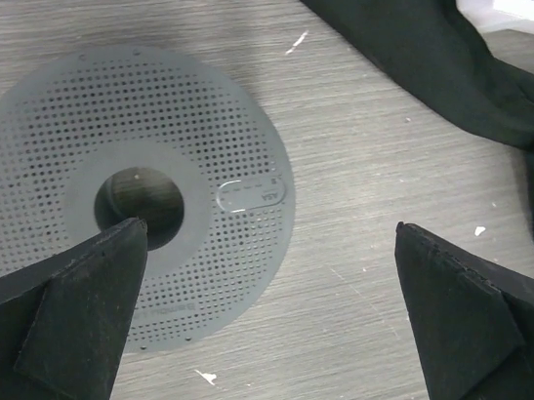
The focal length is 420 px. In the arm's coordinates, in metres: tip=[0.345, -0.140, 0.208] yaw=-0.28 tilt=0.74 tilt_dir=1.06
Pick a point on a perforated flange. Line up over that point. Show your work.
Perforated flange: pixel (123, 107)
Where the gripper would land: (233, 176)
Offset right in the picture ≈ -0.064 m
Offset up in the picture ≈ 0.043 m
Picture right, in the arm's axes = (cos(yaw), sin(yaw)) = (cos(-0.28), sin(-0.28)) = (0.961, -0.276)
Picture up, in the arm's axes = (-sin(yaw), cos(yaw)) = (0.276, 0.961)
Move = offset right × picture right + offset up × picture up = -0.064 × (0.961, -0.276) + 0.043 × (0.276, 0.961) = (-0.050, 0.059) m
Target = tip + move = (0.345, -0.140) + (-0.050, 0.059) = (0.295, -0.081) m
Length of the move = √((-0.050)² + 0.059²) = 0.077 m
Lined up to begin with (within 0.02 m)? 0.077 ≥ 0.02, so no
